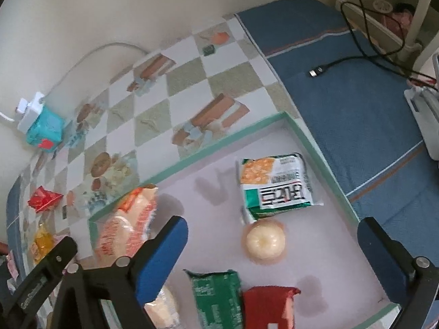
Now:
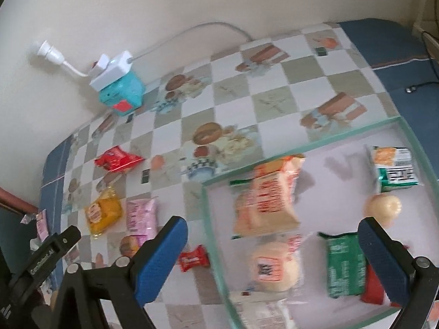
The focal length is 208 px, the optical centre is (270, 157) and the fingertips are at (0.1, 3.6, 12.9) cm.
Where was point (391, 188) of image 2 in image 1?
[269, 213]
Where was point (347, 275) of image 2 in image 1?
[220, 320]
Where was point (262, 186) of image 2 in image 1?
[106, 227]
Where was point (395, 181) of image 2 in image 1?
[271, 205]
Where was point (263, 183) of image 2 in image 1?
[107, 223]
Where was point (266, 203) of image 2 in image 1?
[104, 246]
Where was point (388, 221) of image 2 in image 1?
[266, 258]
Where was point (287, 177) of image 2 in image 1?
[140, 212]
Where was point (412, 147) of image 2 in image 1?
[306, 150]
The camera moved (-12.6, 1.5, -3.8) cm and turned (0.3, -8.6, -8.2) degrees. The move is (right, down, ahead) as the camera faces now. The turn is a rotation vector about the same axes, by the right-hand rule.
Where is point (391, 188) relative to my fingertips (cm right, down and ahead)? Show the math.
In image 1: (269, 213)
Lens distortion: too large to triangulate
Depth by eye ≈ 21.7 cm
Right of the camera ≈ 14.5 cm
Down from the camera ≈ 3.7 cm
Offset = (right, down, depth) − fingertips = (14.5, 3.7, 21.7) − (0.1, 3.6, 12.9) = (14.4, 0.1, 8.8) cm
If I closed now, would that point be between the fingertips? no
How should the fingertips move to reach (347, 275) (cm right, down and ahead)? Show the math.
In image 1: (220, 320)
Lens distortion: too large to triangulate
Depth by eye ≈ 18.3 cm
Right of the camera ≈ 8.2 cm
Down from the camera ≈ 12.6 cm
Offset = (right, down, depth) − fingertips = (8.2, 12.6, 18.3) − (0.1, 3.6, 12.9) = (8.1, 9.0, 5.4) cm
If I closed now, would that point be between the fingertips? no
